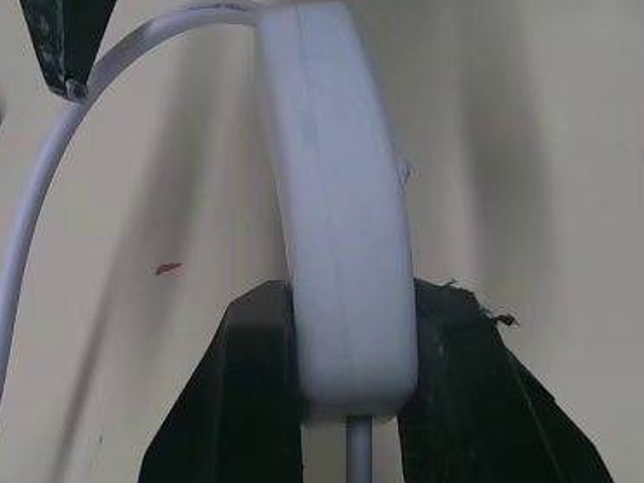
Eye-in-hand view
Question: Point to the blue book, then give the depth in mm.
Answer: not in this picture

Question: Range to pixel (350, 35)?
Answer: about 89 millimeters

Question: Along the viewing direction, how far away is the switch?
Answer: about 78 millimeters

